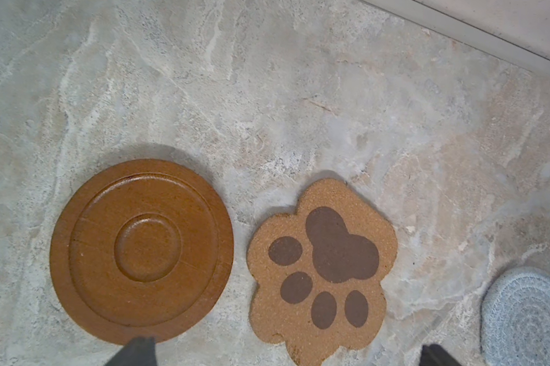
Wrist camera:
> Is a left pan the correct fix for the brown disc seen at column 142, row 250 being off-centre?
yes
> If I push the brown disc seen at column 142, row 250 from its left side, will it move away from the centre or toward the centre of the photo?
toward the centre
